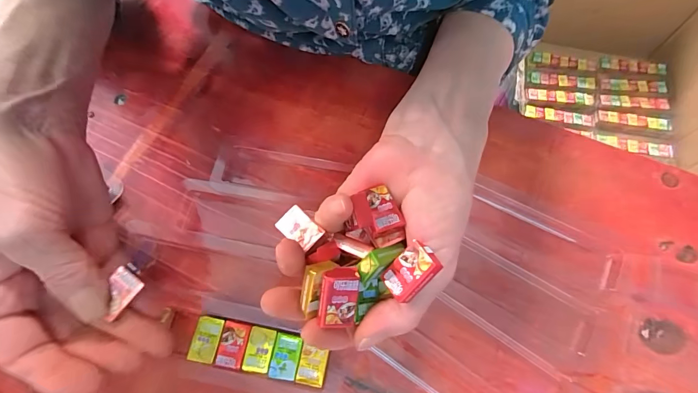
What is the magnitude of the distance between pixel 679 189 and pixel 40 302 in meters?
0.41

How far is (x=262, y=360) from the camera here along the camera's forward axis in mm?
218

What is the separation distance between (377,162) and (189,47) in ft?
0.76

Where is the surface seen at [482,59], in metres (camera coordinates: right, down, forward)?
(0.083, -0.085, 0.225)

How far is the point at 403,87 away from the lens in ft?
1.00

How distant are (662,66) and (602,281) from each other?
717 millimetres

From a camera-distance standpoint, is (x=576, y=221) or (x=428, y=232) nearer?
(x=428, y=232)

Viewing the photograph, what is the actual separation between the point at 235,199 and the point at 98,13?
0.526ft

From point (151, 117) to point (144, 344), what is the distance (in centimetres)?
18.2

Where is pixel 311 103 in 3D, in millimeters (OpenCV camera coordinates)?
(-31, -76, 297)

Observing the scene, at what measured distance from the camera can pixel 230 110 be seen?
29.5 cm

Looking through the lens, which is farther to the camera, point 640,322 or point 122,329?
point 640,322

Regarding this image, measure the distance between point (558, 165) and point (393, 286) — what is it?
193 mm

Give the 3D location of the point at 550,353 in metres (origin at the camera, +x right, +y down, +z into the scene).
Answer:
(0.126, 0.098, 0.227)

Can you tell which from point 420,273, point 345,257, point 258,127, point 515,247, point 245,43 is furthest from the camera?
point 245,43

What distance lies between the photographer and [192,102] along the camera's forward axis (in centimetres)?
29.8

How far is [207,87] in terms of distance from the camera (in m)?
0.30

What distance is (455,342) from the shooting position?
22.8cm

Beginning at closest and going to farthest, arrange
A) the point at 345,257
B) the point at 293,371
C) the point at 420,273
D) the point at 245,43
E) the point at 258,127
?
1. the point at 420,273
2. the point at 345,257
3. the point at 293,371
4. the point at 258,127
5. the point at 245,43

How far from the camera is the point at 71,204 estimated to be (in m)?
0.17

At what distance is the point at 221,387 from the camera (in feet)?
0.72

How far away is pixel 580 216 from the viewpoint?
263 millimetres

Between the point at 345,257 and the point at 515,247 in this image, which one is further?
the point at 515,247
